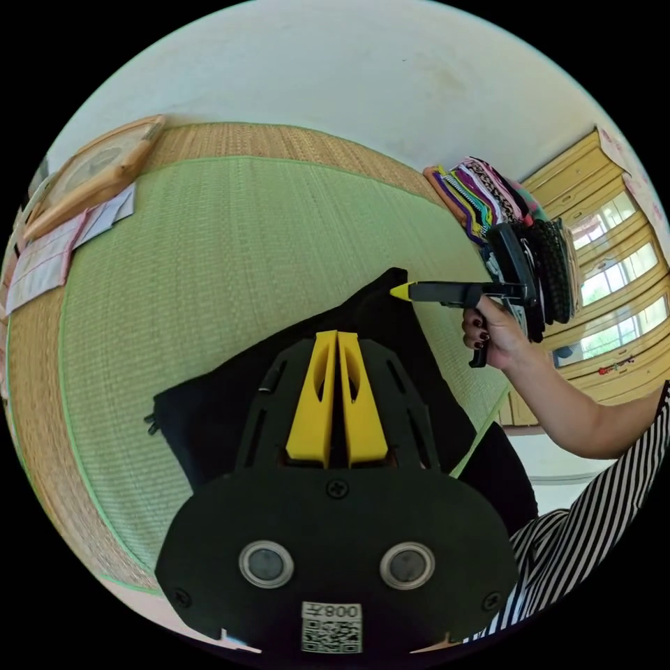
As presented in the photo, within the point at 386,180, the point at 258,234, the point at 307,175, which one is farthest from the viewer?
the point at 386,180

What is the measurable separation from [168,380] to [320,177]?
1.958ft

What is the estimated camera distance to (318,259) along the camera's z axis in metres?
0.360

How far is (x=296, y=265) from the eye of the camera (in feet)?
1.100

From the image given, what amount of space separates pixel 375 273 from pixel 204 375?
380 mm

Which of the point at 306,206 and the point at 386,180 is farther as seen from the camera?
the point at 386,180

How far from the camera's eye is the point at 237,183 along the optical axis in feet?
1.061

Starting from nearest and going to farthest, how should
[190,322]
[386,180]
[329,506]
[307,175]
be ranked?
[329,506] < [190,322] < [307,175] < [386,180]

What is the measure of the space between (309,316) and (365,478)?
288 mm

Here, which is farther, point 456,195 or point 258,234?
point 456,195

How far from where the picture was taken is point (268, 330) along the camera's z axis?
284 millimetres

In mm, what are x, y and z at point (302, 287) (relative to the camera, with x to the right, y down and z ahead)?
(-60, -94, 330)

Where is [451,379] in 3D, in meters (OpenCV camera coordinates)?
(0.284, 0.094, 0.436)

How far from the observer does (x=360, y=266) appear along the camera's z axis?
40.4 cm

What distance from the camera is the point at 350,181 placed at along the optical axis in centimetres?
49.4

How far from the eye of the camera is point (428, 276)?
1.697 feet

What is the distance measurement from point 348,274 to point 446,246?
53.9 centimetres

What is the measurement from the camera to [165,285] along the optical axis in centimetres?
22.8

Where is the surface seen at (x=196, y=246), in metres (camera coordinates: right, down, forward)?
(-0.242, -0.164, 0.262)

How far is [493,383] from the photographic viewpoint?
537 millimetres

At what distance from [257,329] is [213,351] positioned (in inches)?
2.85

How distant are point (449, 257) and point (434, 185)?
0.667m

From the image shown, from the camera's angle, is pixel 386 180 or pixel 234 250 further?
pixel 386 180
